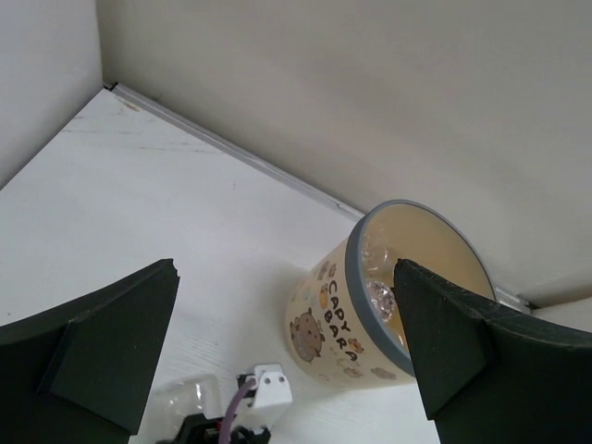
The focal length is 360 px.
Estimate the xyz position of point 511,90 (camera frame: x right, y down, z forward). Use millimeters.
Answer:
(332, -214, 559)

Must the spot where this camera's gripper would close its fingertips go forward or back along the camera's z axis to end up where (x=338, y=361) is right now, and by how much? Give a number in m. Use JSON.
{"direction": "forward", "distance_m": 0.331}

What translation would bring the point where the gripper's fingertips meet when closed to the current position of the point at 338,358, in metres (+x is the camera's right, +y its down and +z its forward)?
(0.058, 0.157, 0.328)

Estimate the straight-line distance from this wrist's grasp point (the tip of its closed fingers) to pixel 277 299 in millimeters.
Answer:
485

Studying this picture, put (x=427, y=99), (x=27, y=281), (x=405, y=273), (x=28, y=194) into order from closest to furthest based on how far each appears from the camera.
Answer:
(x=405, y=273), (x=27, y=281), (x=28, y=194), (x=427, y=99)

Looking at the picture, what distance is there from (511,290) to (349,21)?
31.97 inches

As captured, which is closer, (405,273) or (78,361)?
(78,361)

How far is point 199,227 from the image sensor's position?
0.62m

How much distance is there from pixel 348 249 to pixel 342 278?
0.04 m

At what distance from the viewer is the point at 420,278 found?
0.12 metres

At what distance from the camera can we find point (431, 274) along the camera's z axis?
0.12 m

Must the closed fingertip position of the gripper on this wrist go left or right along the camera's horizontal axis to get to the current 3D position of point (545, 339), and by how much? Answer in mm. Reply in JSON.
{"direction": "right", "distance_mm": 52}

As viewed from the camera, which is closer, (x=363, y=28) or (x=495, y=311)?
(x=495, y=311)

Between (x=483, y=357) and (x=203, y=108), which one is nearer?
(x=483, y=357)

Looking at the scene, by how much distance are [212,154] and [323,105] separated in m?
0.23

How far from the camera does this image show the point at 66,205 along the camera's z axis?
1.756ft

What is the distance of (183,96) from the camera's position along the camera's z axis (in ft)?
2.29

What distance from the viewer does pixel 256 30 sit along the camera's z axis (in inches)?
22.47

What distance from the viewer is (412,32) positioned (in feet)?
1.72

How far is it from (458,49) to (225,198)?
0.45 metres

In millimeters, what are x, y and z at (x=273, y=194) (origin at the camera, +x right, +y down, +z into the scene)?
(-51, -65, 730)

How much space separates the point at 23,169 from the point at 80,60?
0.20 m

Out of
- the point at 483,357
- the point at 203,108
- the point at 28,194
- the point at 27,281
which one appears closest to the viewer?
the point at 483,357

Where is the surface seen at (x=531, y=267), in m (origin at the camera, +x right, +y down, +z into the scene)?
(0.569, 0.099, 0.877)

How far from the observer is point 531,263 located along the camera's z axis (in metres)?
0.86

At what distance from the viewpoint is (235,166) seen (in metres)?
0.72

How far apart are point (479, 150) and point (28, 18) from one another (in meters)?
0.70
